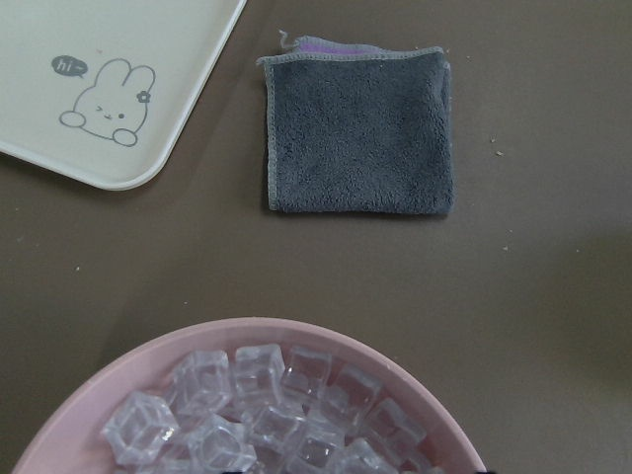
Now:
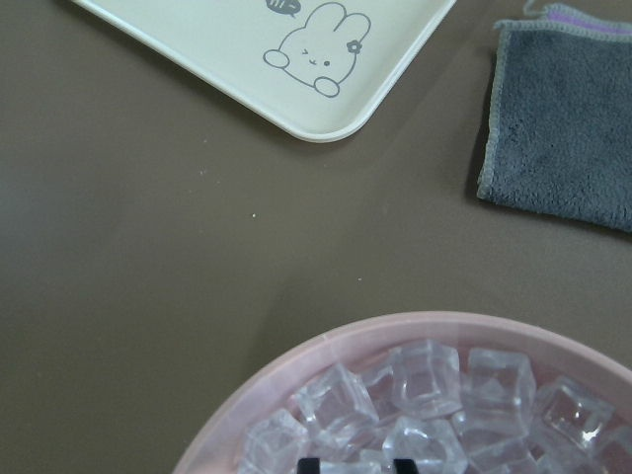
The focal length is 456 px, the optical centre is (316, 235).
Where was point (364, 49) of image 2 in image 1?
[153, 98]
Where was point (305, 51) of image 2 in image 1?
[99, 108]
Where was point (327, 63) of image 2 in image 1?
[121, 116]
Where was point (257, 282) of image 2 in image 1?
[92, 329]
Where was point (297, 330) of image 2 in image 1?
hidden
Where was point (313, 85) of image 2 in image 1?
[112, 138]
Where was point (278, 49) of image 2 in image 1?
[73, 110]
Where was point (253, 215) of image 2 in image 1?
[77, 269]
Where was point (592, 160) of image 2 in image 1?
[352, 161]
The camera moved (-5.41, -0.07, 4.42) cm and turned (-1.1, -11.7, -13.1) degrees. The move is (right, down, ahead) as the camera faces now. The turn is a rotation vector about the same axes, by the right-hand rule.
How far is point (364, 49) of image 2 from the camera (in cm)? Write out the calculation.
Same point in image 1: (153, 98)
Lens distortion: small
Corrected for the turn = (153, 98) rotated by (1.1, 11.7, 13.1) degrees = (285, 73)
Shift in x = 285 - 364 = -79 px
Pixels from centre = 285 - 316 = -31 px
Depth = (focal length * move right - pixels from centre * move ahead) / shift = (456 * (-5.41) - (-31) * 4.42) / (-79) = (-2466.96 - (-137.02)) / (-79) = -2329.94 / (-79) = 29.5 cm
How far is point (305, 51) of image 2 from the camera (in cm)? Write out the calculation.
Same point in image 1: (99, 108)
Lens distortion: small
Corrected for the turn = (99, 108) rotated by (1.1, 11.7, 13.1) degrees = (235, 74)
Shift in x = 235 - 305 = -70 px
Pixels from centre = 235 - 316 = -81 px
Depth = (focal length * move right - pixels from centre * move ahead) / shift = (456 * (-5.41) - (-81) * 4.42) / (-70) = (-2466.96 - (-358.02)) / (-70) = -2108.94 / (-70) = 30.1 cm
